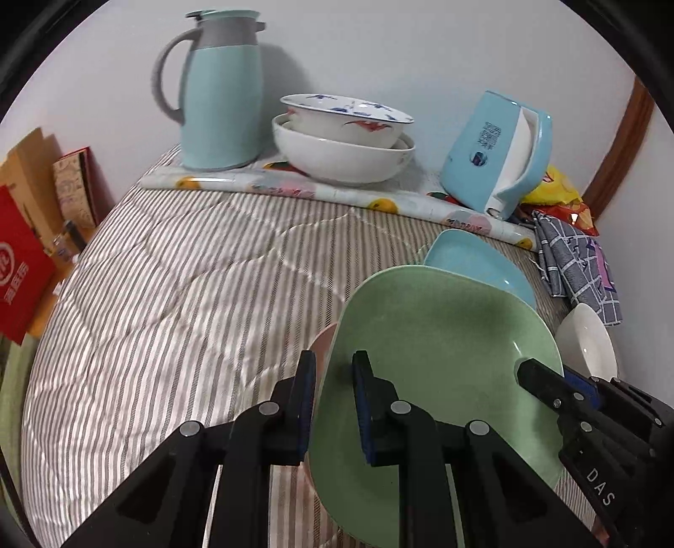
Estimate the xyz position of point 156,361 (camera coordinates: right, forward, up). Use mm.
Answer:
(-137, 162, -53)

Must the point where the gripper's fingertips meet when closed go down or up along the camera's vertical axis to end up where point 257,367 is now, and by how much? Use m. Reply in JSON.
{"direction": "down", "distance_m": 0.020}

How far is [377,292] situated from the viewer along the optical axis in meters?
0.135

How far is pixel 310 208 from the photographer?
0.291 meters

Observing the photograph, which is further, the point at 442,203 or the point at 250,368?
the point at 442,203

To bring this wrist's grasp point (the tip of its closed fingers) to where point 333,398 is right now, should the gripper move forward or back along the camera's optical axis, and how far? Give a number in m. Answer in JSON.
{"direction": "back", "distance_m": 0.020}

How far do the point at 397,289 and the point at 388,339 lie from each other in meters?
0.028

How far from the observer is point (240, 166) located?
32.2 centimetres

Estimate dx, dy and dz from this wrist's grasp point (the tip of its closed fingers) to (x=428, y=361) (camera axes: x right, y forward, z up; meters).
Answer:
(0.055, 0.007, -0.004)

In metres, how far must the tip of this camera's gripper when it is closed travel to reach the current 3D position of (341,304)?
0.095

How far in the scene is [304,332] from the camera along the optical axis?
7.91 inches

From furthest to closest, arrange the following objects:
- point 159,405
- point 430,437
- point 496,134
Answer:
point 496,134 → point 159,405 → point 430,437

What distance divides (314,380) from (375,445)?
41 mm

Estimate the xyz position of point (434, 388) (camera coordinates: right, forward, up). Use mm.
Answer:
(57, 131, -54)

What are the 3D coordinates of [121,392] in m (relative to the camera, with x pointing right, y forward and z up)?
(-0.164, 0.140, -0.078)

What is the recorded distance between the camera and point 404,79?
309mm

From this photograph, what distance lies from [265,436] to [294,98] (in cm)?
39.5

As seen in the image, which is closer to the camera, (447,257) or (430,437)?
(430,437)

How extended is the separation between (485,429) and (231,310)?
0.192 m

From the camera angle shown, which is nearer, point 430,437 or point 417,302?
point 430,437

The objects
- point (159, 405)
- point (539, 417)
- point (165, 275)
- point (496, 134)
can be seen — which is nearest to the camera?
point (539, 417)

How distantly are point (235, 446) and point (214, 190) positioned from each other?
305 millimetres

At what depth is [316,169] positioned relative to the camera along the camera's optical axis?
274 millimetres

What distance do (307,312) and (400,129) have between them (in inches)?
9.48

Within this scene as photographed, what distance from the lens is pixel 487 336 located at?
14.4cm

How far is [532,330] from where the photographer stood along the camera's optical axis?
0.422 ft

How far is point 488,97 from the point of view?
0.814 ft
